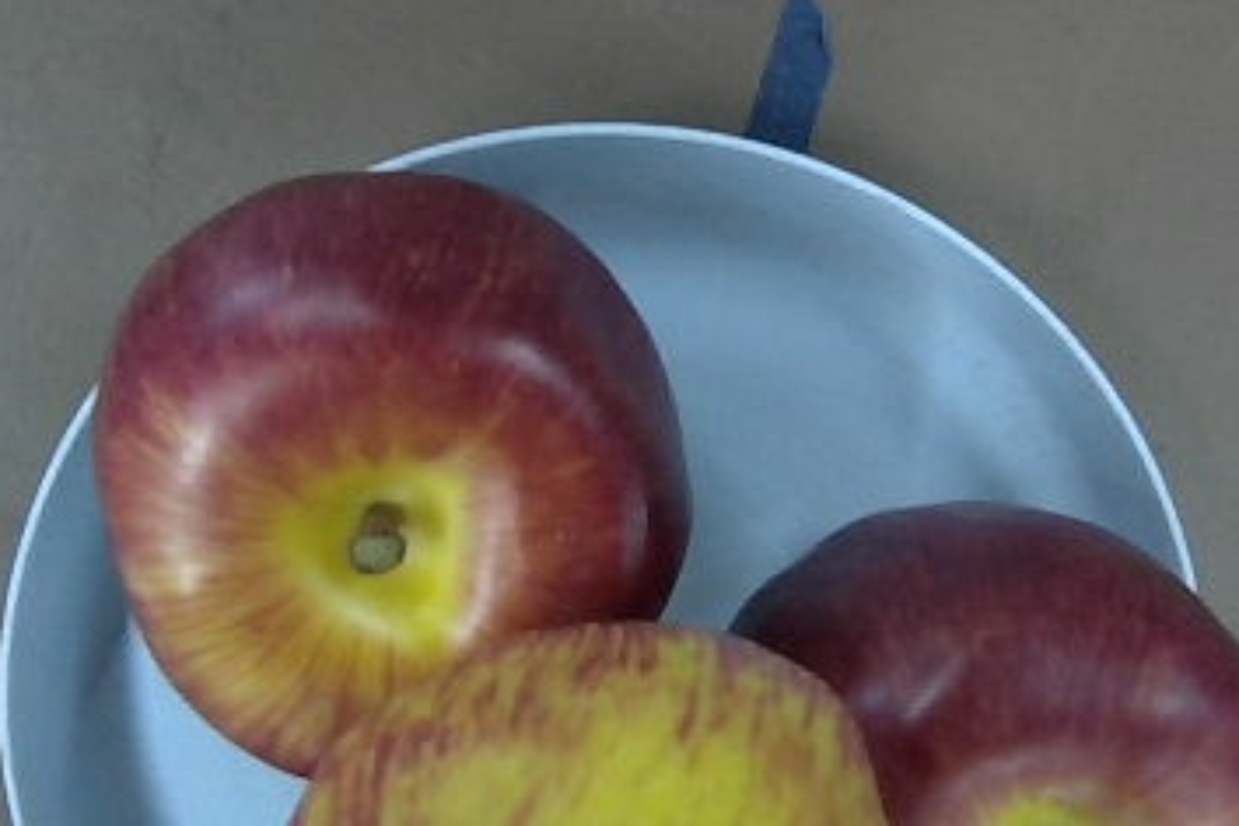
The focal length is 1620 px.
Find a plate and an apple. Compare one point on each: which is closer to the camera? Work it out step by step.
Plate: at (859, 358), depth ~ 24.9 cm
Apple: at (393, 439), depth ~ 18.3 cm
Comparison: 18.3 < 24.9
Closer to the camera: apple
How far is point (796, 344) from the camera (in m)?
0.25
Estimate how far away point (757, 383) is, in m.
0.25
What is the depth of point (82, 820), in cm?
25.2
